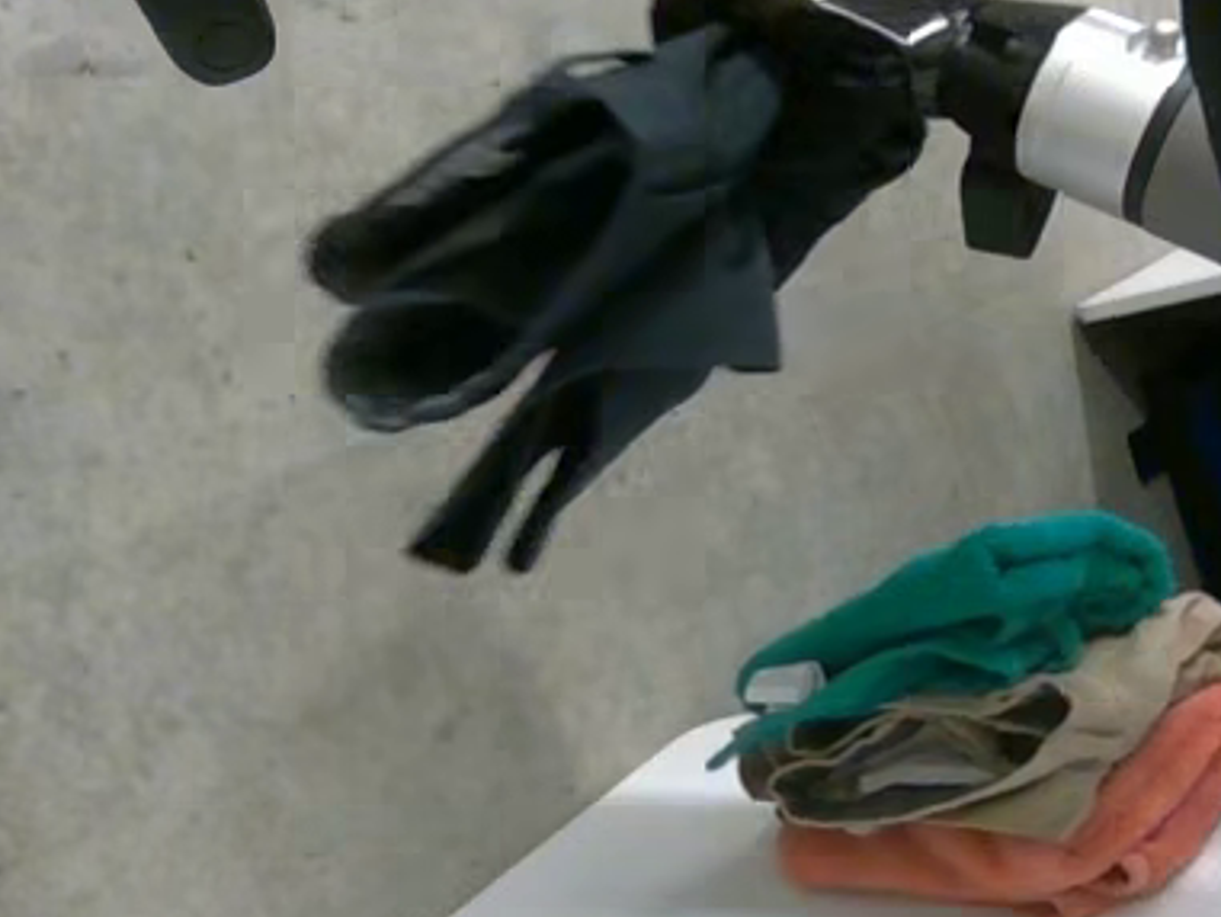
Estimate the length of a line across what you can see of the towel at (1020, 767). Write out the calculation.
Actual size ≈ 6.7 cm
Endpoints: (994, 693), (1045, 838)
Apparent size = √((1045 − 994)² + (838 − 693)²) = 154 px
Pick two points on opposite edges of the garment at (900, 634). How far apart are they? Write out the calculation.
Actual size ≈ 23.5 cm
Endpoints: (738, 683), (1168, 554)
Apparent size = √((1168 − 738)² + (683 − 554)²) = 449 px
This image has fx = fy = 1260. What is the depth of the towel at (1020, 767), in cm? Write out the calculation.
Distance = focal length × actual size ÷ apparent size = 1260 × 6.7 ÷ 154 = 54.8 cm
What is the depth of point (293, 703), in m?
0.748
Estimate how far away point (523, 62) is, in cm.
100.9
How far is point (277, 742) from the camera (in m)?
0.736
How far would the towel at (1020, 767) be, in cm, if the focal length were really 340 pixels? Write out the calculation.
Distance = focal length × actual size ÷ apparent size = 340 × 6.7 ÷ 154 = 14.8 cm
